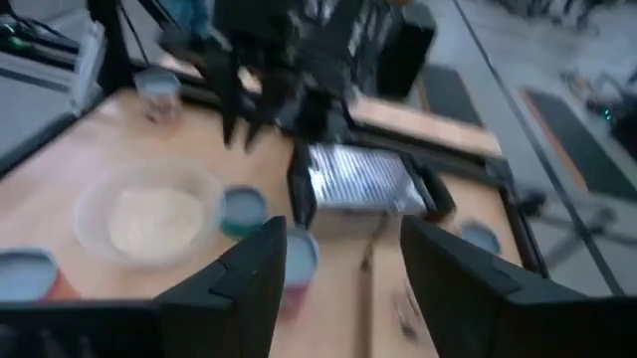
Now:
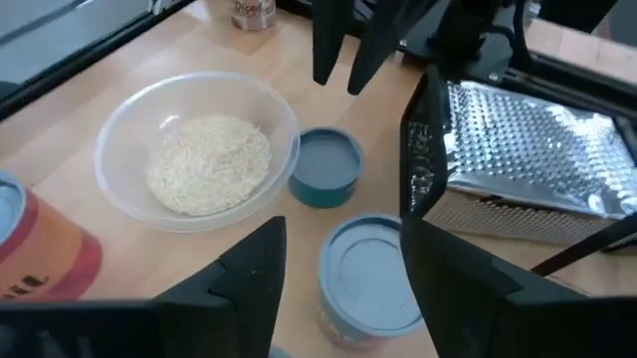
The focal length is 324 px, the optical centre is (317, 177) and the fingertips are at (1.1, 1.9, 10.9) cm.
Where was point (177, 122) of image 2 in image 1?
[126, 199]
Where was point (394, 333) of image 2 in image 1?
[306, 283]
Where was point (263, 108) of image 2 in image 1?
[191, 180]
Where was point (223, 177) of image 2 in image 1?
[171, 231]
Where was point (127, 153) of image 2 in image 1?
[94, 226]
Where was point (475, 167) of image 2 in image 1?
[334, 194]
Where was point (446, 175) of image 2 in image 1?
[316, 202]
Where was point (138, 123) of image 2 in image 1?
[99, 203]
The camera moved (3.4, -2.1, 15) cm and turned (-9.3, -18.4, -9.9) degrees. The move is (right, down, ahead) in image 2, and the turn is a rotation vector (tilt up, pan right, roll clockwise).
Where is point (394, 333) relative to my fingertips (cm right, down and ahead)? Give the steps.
Same point in image 1: (306, 283)
Lens distortion: small
Corrected for the turn = (306, 283) rotated by (9.3, 18.4, 9.9) degrees = (397, 235)
Shift in y = 235 - 333 = -98 px
Pixels from centre = 235 - 177 = 58 px
Depth = (focal length · move down - pixels from centre · move ahead) / shift = (324 · (-2.1) - 58 · 15) / (-98) = (-680.4 - 870) / (-98) = -1550.4 / (-98) = 15.8 cm
Right of the camera = (x - centre x) · depth / focal length = (394 - 317) · 15.8 / 324 = 3.8 cm
Down from the camera = (y - centre y) · depth / focal length = (333 - 177) · 15.8 / 324 = 7.6 cm
From the fingertips = (right, down, depth) - fingertips = (3.8, 7.6, 15.8) - (1.1, 1.9, 10.9) = (2.7, 5.7, 4.9) cm
If I closed now, would that point be between the fingertips? no
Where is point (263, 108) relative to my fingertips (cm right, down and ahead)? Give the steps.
Same point in image 1: (191, 180)
Lens distortion: small
Corrected for the turn = (191, 180) rotated by (9.3, 18.4, 9.9) degrees = (305, 116)
Shift in x = 305 - 263 = 42 px
Pixels from centre = 305 - 317 = -12 px
Depth = (focal length · move right - pixels from centre · move ahead) / shift = (324 · 3.4 - (-12) · 15) / 42 = (1101.6 - (-180)) / 42 = 1281.6 / 42 = 30.5 cm
Right of the camera = (x - centre x) · depth / focal length = (263 - 317) · 30.5 / 324 = -5.1 cm
Down from the camera = (y - centre y) · depth / focal length = (108 - 177) · 30.5 / 324 = -6.5 cm
From the fingertips = (right, down, depth) - fingertips = (-5.1, -6.5, 30.5) - (1.1, 1.9, 10.9) = (-6.2, -8.4, 19.6) cm
If I closed now, would that point be between the fingertips? no
